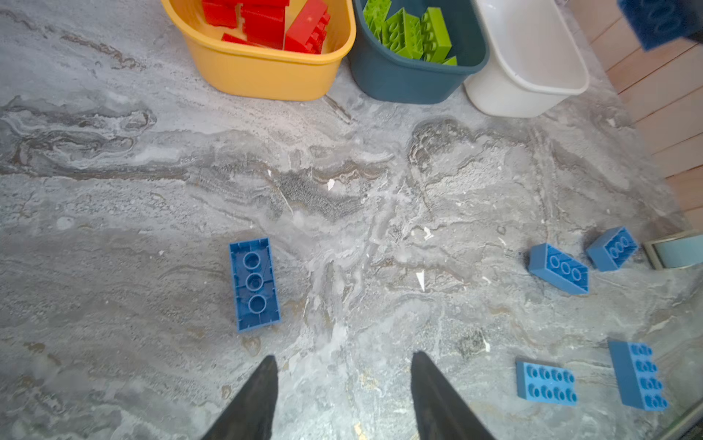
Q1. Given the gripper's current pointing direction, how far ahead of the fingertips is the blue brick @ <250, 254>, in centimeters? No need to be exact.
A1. 10 centimeters

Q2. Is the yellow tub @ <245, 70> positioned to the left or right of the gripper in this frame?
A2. left

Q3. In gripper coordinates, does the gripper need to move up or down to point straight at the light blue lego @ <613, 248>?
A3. down

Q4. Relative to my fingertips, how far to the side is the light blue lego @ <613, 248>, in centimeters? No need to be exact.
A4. 34 centimeters to the right

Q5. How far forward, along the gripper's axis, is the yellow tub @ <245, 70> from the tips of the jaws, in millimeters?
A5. 191 millimeters

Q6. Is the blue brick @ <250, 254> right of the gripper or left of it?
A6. left

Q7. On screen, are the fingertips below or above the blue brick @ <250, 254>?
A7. below

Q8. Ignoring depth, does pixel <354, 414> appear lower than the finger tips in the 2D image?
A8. yes

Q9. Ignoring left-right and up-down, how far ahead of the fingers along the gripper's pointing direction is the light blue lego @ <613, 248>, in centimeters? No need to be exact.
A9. 20 centimeters

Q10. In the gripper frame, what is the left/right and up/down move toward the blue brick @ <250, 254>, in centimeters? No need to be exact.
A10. 8 centimeters to the left, 2 centimeters down

